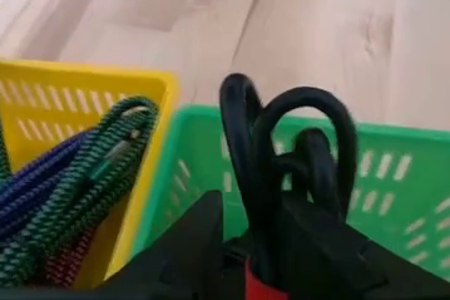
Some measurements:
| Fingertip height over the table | 8.1 centimeters. |
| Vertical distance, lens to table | 18.4 centimeters. |
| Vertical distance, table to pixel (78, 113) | 3.6 centimeters. |
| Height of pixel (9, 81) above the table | 5.1 centimeters. |
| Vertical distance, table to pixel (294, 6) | 0.0 centimeters. |
